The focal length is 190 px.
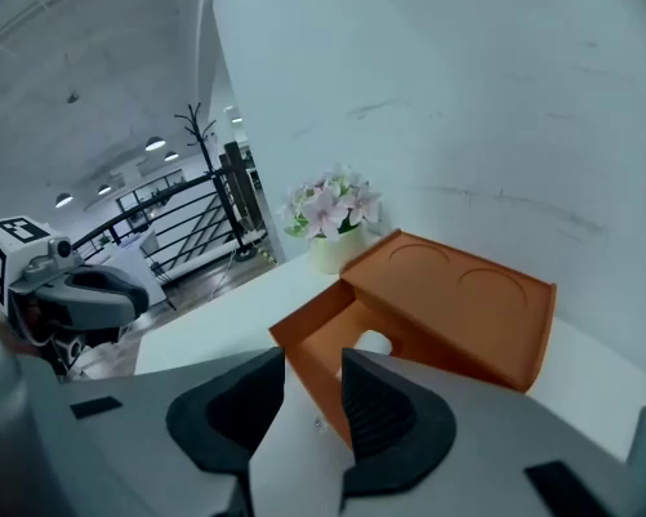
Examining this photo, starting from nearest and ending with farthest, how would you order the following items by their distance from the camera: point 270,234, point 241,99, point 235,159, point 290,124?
point 290,124 < point 241,99 < point 235,159 < point 270,234

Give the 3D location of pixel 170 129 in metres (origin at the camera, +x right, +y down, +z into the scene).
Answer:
(-3.669, -3.138, 3.389)

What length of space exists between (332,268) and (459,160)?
0.949 ft

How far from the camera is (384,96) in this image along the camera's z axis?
28.3 cm

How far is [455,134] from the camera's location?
0.741ft

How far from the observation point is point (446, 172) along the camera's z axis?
26.7 centimetres

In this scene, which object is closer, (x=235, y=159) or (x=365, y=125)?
(x=365, y=125)

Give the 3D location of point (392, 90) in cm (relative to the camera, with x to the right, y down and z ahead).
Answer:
(12.5, -29.1, 26.6)

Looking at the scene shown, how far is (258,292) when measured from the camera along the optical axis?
1.298 ft

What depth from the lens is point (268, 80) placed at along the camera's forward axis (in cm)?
55.9

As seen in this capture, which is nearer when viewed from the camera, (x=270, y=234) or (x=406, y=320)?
(x=406, y=320)

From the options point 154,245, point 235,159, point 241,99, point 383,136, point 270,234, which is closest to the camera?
point 383,136

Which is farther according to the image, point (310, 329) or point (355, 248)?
point (355, 248)

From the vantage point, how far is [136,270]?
1.181 metres

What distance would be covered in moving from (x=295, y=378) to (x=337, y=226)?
0.710 ft

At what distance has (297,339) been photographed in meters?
0.262

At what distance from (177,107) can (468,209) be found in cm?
550.5

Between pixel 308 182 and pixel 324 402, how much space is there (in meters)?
0.366

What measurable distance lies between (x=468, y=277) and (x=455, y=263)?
3.0cm

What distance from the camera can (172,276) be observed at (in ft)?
7.340

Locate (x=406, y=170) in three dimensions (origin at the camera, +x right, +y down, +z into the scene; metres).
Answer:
(0.158, -0.163, 0.330)

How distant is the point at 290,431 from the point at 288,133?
2.663ft

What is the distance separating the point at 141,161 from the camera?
3625 mm
